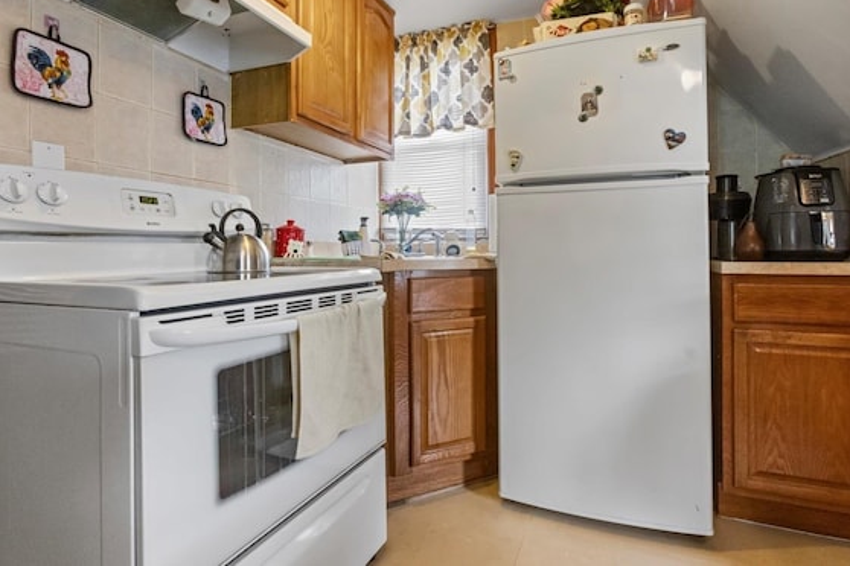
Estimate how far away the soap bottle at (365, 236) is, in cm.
233.8
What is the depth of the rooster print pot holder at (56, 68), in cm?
123.5
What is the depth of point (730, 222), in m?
1.752
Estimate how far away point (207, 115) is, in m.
1.677
